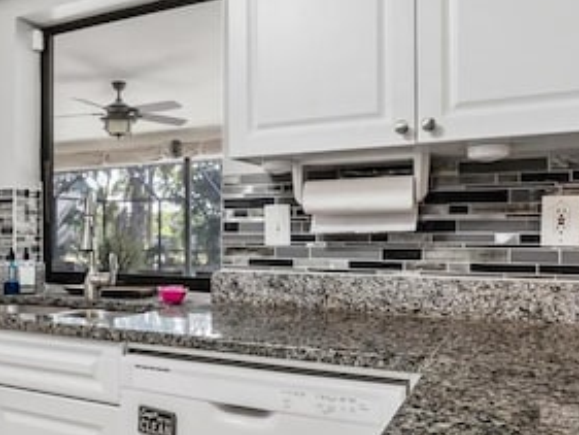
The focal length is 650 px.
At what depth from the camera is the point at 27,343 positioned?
1.64 meters

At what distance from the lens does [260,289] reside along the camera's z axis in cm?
208

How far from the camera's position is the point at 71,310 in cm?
212

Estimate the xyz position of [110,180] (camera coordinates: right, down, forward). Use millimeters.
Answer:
(-717, -150, 2544)

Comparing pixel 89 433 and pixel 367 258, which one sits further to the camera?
pixel 367 258

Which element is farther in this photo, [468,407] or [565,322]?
[565,322]

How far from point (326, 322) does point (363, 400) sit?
0.43 m

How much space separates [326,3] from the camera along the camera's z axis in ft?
5.67

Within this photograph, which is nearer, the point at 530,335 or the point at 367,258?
the point at 530,335

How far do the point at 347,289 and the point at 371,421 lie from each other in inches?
27.8

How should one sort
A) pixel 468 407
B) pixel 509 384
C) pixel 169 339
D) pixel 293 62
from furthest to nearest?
pixel 293 62
pixel 169 339
pixel 509 384
pixel 468 407

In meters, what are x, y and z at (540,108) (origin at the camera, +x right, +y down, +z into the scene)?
(0.52, -0.23, 1.58)

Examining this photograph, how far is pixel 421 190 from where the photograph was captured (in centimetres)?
186

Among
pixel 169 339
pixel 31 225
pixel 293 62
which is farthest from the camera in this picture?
pixel 31 225

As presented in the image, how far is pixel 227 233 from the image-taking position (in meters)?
2.21

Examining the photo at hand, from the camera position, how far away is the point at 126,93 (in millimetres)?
2548

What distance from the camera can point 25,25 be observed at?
8.62 feet

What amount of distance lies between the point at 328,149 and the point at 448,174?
41cm

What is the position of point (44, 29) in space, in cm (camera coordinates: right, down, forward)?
(-105, -81, 269)

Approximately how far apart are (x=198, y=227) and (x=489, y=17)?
1.18 m

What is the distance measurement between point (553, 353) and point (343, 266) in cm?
78

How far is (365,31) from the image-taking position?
5.57ft

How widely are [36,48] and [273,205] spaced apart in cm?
133
